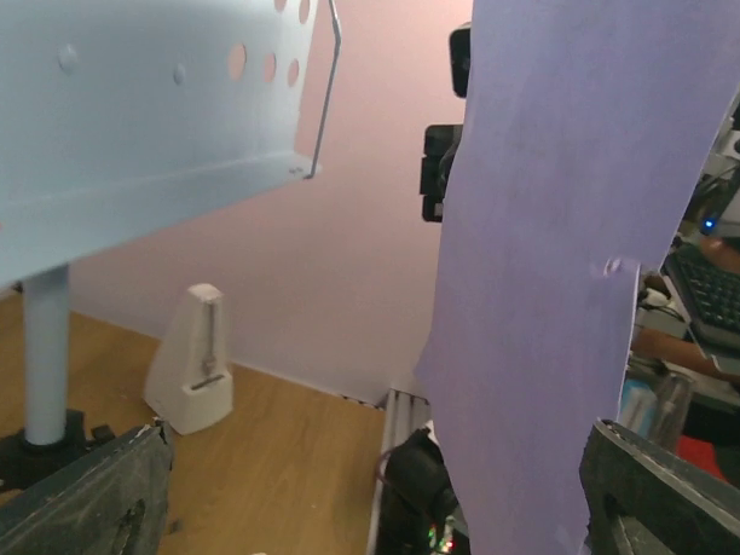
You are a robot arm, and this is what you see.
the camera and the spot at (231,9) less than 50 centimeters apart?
Yes.
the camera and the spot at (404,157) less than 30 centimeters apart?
No.
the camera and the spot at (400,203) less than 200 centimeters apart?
Yes.
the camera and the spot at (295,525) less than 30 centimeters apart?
No.
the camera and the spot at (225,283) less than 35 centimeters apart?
No.
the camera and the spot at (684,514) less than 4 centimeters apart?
No.
